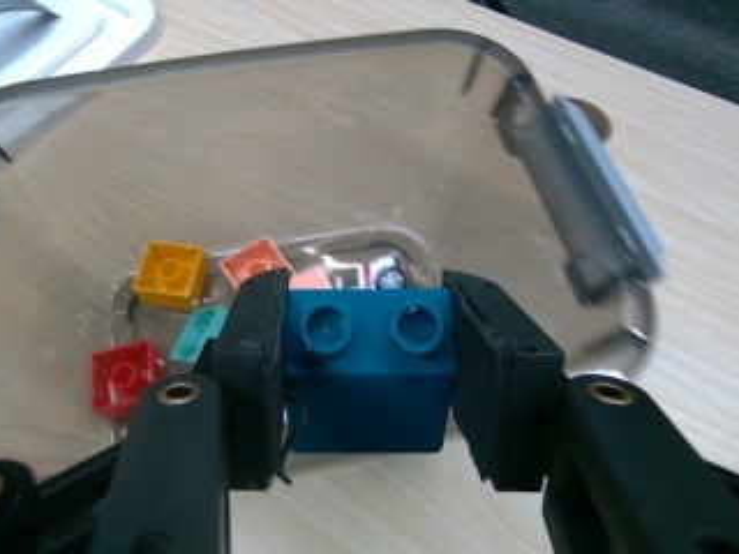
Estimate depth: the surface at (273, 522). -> about 9.5in
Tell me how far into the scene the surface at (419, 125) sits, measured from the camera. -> about 10.1in
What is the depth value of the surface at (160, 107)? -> about 8.4in
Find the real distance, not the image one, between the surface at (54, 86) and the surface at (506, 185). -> about 7.7in
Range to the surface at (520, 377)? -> about 2.9in
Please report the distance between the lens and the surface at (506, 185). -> about 9.1in
